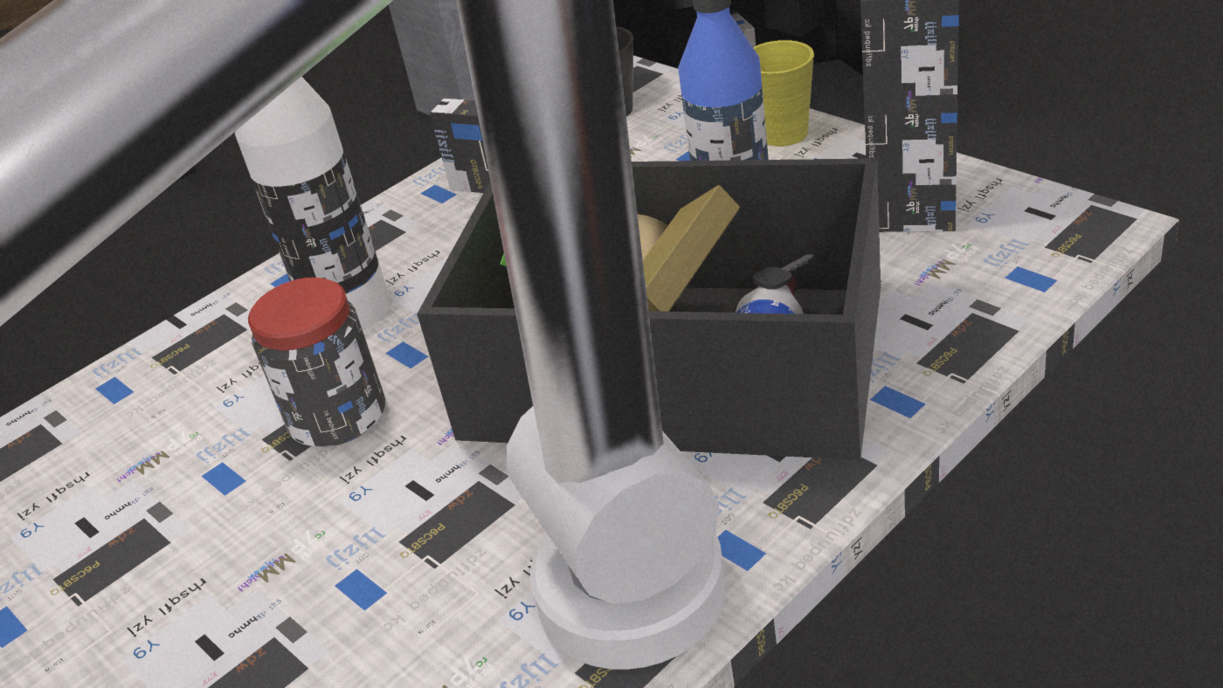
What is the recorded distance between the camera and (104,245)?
105.38 inches

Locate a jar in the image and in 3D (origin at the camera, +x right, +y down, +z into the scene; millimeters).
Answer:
(316, 361), at (-213, 13, 934)

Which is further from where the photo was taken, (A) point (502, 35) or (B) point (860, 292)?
(B) point (860, 292)

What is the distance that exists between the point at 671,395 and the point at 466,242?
19.9 centimetres

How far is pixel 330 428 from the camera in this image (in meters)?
0.971

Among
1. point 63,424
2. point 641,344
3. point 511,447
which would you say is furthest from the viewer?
point 63,424

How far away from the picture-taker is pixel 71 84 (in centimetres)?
41.1

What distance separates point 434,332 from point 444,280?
4.2 cm

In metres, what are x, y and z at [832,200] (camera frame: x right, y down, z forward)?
(0.169, -0.110, 0.991)

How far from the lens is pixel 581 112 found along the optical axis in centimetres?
58.7

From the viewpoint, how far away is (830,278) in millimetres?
1037

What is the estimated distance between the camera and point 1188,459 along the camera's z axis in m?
1.766

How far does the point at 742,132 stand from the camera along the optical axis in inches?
42.06

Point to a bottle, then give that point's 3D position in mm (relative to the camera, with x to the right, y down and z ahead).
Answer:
(313, 197), at (-235, -115, 1021)

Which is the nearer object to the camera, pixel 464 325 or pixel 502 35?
pixel 502 35

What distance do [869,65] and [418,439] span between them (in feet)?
1.485

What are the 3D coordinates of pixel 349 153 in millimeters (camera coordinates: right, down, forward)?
(-572, -417, 2834)

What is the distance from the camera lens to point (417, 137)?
2844mm

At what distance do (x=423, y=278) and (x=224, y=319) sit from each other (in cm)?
18.0
